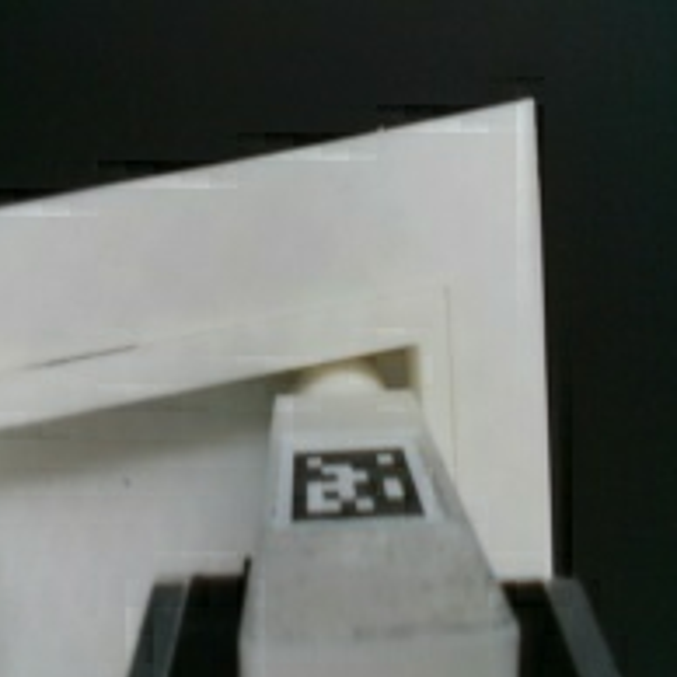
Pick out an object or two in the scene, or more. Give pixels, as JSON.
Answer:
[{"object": "leg", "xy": [364, 542]}]

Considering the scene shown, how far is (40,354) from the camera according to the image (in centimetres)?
12.1

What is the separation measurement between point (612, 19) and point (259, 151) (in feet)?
0.31

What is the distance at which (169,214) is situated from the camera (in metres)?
0.12

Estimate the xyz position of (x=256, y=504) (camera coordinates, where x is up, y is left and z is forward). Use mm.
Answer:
(-26, 23, 154)

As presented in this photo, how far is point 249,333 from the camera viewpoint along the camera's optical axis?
0.12 meters

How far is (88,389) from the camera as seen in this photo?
0.401 ft

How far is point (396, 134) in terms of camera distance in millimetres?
117

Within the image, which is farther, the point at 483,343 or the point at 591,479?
the point at 591,479

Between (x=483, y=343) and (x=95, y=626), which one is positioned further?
(x=95, y=626)

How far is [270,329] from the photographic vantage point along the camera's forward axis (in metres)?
0.12

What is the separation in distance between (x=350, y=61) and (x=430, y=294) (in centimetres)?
4.6

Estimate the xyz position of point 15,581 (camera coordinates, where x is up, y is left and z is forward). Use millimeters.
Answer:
(-39, 91, 155)

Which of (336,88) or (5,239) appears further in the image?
(336,88)

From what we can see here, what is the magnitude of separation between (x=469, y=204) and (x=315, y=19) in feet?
0.17

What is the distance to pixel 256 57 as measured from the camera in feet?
0.47

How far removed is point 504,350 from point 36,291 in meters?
0.10

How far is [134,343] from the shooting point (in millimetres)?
121
